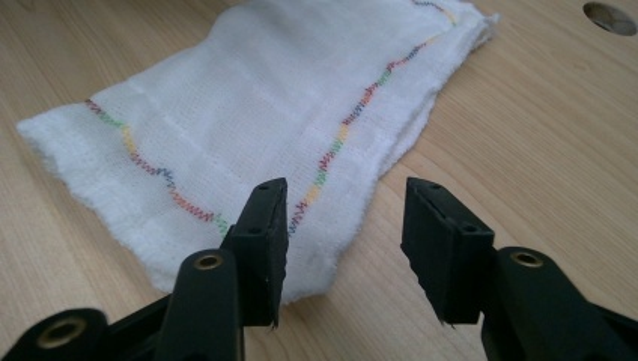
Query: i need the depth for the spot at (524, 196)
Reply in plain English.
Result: 18.1 cm.
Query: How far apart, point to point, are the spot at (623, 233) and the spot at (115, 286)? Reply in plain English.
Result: About 25.2 cm apart.
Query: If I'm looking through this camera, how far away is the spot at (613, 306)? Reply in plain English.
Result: The spot at (613, 306) sits about 15.5 cm away.
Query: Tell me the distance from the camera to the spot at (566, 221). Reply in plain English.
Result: Maybe 17.6 cm.
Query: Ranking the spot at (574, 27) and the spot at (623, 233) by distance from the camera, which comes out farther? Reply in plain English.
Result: the spot at (574, 27)
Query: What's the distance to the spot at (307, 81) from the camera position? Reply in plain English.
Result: 19.9 cm, roughly.
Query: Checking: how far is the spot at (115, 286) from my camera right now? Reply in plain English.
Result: The depth is 12.9 cm.
